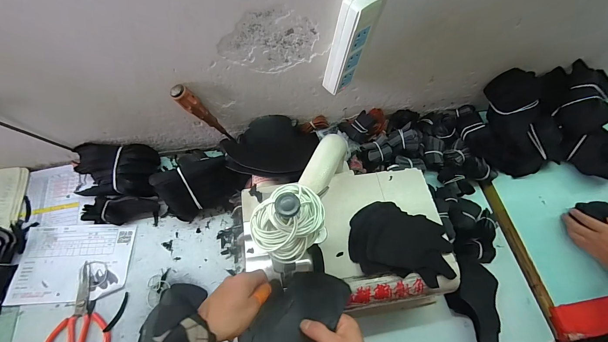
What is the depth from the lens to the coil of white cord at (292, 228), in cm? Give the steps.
Edges: (259, 248), (320, 197)
Physical size across the view ~ 7.7 cm
Size in pixels = sqrt((320 - 259)**2 + (248 - 197)**2) = 80 px
Focal length ~ 280 px
Depth = focal length * physical size / size in pixels = 280 * 7.7 / 80 = 26.9 cm
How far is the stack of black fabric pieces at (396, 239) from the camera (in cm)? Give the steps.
Edges: (349, 230), (452, 251)
Physical size across the view ~ 17.2 cm
Size in pixels = sqrt((452 - 349)**2 + (251 - 230)**2) = 105 px
Depth = focal length * physical size / size in pixels = 280 * 17.2 / 105 = 45.9 cm
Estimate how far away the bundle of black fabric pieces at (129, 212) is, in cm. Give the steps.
Edges: (81, 211), (167, 210)
Physical size across the view ~ 18.2 cm
Size in pixels = sqrt((167 - 81)**2 + (211 - 210)**2) = 86 px
Depth = focal length * physical size / size in pixels = 280 * 18.2 / 86 = 59.3 cm
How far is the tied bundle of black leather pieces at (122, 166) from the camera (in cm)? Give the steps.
Edges: (73, 169), (159, 170)
Physical size across the view ~ 18.9 cm
Size in pixels = sqrt((159 - 73)**2 + (170 - 169)**2) = 86 px
Depth = focal length * physical size / size in pixels = 280 * 18.9 / 86 = 61.5 cm
